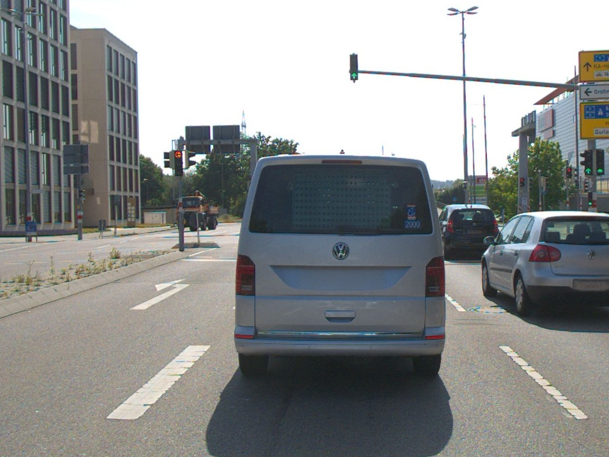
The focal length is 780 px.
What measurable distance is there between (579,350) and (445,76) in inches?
733

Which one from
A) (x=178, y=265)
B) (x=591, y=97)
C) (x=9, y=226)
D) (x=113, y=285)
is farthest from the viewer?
(x=9, y=226)

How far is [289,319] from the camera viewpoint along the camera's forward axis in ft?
20.5

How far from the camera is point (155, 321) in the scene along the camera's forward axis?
1071 cm

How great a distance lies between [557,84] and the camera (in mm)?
25464

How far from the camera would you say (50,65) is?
79.1 meters

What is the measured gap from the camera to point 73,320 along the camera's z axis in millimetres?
10850

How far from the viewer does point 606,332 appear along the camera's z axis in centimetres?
931

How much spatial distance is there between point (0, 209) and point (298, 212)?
220 feet

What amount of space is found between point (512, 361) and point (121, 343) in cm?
429

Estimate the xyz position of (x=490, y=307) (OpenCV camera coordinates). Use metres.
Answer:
(2.88, 1.17, 11.92)

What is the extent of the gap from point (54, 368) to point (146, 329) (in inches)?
91.1

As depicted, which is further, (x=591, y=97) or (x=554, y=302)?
(x=591, y=97)

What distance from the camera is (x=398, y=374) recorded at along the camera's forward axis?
22.1 feet

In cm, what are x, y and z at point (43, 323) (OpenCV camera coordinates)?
(-342, 119, 1056)

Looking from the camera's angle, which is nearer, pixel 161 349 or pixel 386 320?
pixel 386 320

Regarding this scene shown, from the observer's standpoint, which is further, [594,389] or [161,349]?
[161,349]

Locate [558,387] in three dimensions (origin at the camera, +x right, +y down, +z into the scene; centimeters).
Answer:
(221, 132, 664)

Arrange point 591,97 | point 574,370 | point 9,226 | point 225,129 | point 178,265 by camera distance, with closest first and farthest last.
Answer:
point 574,370, point 178,265, point 591,97, point 225,129, point 9,226

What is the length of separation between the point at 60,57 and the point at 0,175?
60.8 ft

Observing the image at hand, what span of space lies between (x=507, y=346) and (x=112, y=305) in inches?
257

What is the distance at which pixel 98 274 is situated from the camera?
624 inches

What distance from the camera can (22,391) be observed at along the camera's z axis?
6720mm
